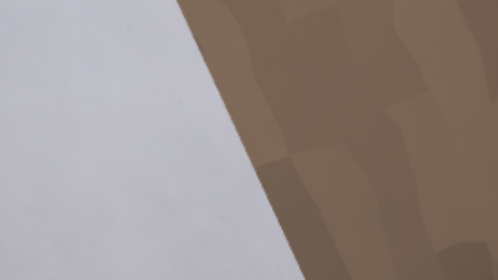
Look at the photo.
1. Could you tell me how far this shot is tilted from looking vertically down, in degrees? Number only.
25
